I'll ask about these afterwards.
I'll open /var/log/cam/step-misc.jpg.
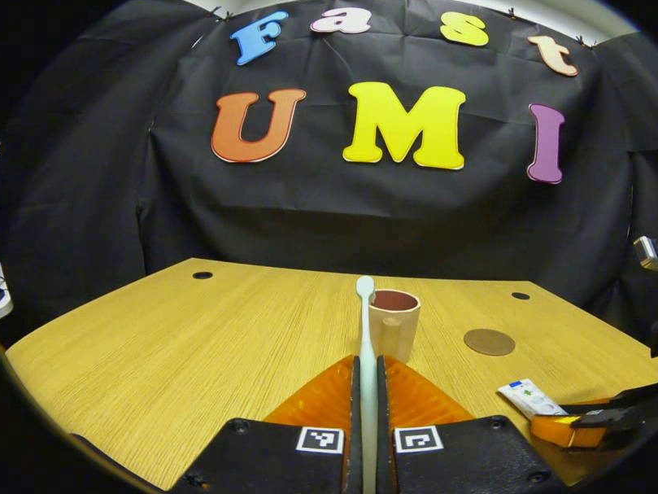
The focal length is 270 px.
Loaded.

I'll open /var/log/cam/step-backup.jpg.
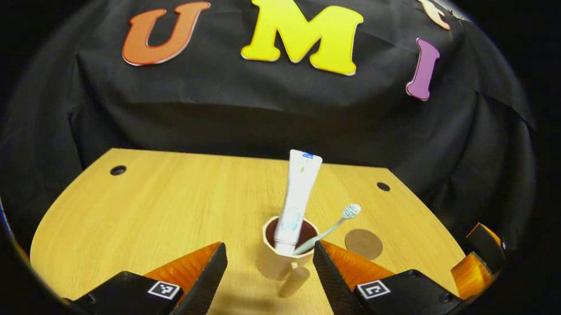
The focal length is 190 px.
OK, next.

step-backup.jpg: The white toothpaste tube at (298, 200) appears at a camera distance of 20.9 cm.
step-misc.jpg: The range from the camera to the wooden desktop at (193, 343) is 31.7 cm.
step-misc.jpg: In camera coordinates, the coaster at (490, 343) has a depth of 33.3 cm.
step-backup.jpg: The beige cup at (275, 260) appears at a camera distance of 18.3 cm.
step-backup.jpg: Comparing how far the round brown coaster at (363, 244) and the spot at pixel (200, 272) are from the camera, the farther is the round brown coaster at (363, 244).
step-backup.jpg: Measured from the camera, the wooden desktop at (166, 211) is 29.7 cm away.
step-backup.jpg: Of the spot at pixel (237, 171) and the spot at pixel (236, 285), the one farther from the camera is the spot at pixel (237, 171).
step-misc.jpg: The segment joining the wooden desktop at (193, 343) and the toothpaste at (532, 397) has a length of 45.1 cm.
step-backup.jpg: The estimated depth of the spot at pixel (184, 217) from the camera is 29.7 cm.
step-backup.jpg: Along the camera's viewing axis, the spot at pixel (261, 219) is 34.1 cm out.
